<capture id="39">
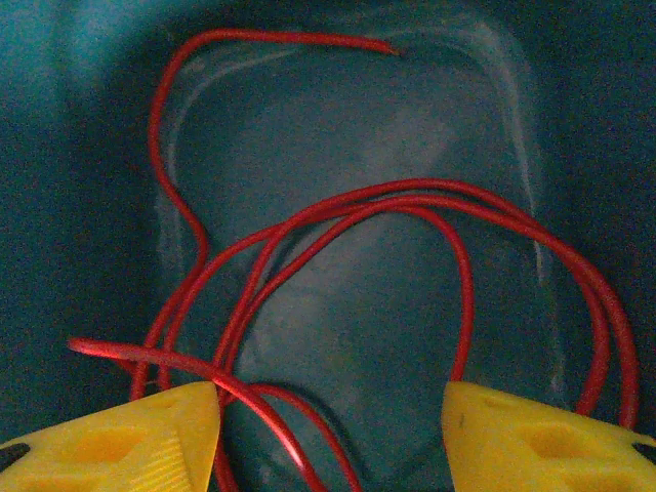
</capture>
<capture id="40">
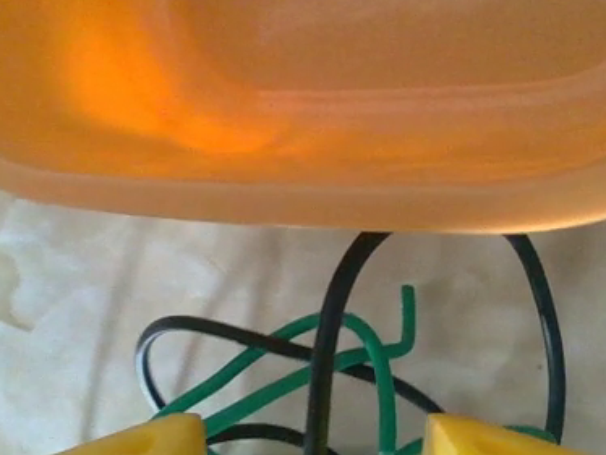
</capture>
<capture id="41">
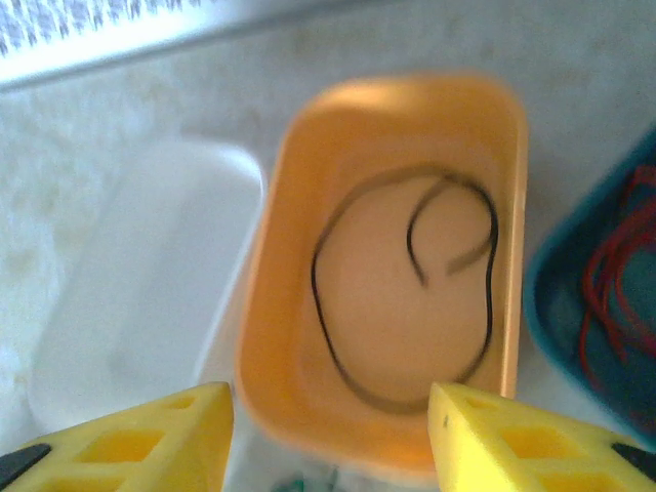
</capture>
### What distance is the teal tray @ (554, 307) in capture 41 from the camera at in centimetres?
~25.4 cm

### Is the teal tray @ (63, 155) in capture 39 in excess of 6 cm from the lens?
yes

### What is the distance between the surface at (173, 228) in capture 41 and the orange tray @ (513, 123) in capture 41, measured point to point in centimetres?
~30.8 cm

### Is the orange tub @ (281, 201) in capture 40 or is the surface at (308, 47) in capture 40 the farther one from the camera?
the surface at (308, 47) in capture 40

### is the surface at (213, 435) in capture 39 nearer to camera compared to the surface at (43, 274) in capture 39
yes

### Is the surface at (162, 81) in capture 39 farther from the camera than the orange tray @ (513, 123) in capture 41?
no

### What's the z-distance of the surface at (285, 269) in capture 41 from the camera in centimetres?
~29.7 cm

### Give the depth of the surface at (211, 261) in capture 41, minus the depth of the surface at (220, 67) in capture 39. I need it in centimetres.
22.0 cm

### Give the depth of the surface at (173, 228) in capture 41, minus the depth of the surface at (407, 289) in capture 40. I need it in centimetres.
24.8 cm

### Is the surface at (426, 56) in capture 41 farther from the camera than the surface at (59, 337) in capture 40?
yes

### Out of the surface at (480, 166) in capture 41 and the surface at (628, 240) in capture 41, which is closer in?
the surface at (628, 240) in capture 41

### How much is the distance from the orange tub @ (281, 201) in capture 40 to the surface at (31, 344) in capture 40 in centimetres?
~15.4 cm

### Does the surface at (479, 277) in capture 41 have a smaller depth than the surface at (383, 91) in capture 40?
no

